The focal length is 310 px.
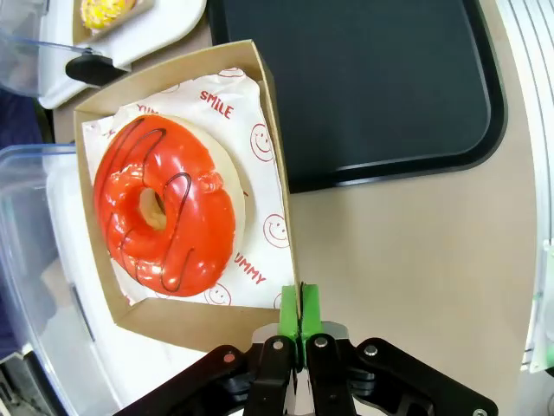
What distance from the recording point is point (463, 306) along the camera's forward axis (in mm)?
271

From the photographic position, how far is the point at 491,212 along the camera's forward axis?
251 millimetres

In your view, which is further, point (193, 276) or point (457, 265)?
point (457, 265)

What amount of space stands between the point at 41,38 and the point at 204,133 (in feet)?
1.554

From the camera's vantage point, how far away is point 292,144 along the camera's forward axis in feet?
0.958

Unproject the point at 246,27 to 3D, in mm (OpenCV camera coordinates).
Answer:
(-32, -190, 283)

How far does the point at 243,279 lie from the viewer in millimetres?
164

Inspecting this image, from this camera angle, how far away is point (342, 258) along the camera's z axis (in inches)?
11.76

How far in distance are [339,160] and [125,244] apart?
0.663ft

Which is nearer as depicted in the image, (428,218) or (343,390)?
(343,390)

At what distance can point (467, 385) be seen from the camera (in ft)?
0.920

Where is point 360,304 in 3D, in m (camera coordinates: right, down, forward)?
(0.084, 0.093, 0.301)

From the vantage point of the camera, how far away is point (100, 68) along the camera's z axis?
0.295 metres

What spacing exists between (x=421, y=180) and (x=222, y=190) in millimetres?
205

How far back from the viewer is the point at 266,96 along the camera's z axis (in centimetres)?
13.0

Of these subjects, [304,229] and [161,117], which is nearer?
[161,117]

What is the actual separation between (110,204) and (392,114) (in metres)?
0.239

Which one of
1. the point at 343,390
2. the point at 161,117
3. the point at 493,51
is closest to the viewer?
the point at 343,390

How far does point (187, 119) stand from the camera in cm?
14.8

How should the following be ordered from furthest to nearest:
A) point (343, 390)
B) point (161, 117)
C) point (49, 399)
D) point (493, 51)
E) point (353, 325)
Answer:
1. point (353, 325)
2. point (493, 51)
3. point (49, 399)
4. point (161, 117)
5. point (343, 390)

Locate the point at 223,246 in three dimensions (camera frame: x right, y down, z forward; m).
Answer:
(-0.024, 0.015, 0.138)

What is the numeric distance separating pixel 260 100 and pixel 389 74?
17.9 centimetres

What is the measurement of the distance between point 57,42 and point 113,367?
53.6 cm
